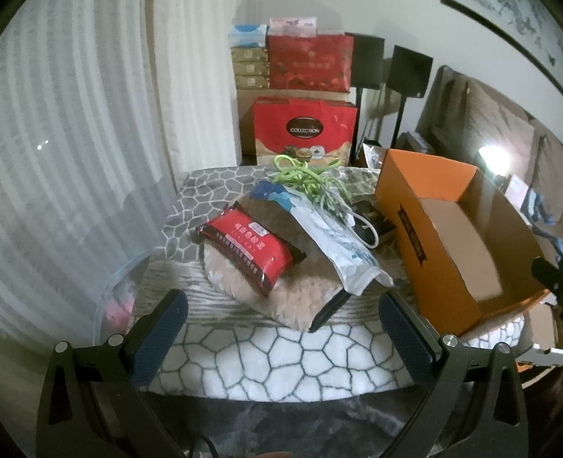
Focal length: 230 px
depth from camera for the spot at x=217, y=345
Roughly is fine. Answer: Around 8 inches.
depth from camera for the spot at x=117, y=65
Roughly is fine. Answer: Around 9 inches.
depth from camera for the spot at x=182, y=92
Roughly is fine. Answer: Around 14 inches.
